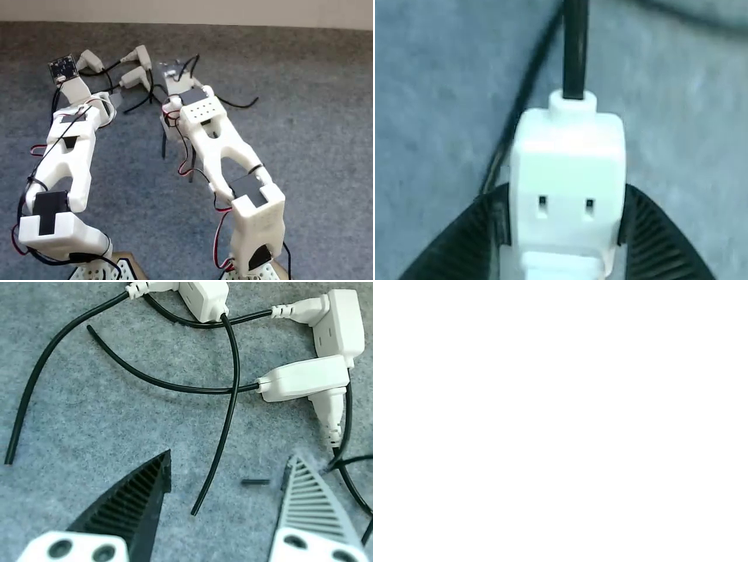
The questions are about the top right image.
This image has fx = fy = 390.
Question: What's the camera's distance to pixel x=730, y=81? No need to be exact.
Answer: about 0.14 meters

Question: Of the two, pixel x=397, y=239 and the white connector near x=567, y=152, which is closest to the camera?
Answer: the white connector near x=567, y=152

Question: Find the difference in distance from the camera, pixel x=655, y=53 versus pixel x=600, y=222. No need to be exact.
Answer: about 0.03 meters

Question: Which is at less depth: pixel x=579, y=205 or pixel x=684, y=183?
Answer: pixel x=579, y=205

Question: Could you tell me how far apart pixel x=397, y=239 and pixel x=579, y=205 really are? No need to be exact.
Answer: about 0.10 meters

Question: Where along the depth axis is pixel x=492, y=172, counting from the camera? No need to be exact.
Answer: about 0.16 meters

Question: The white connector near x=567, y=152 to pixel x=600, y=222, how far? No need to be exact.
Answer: about 0.02 meters

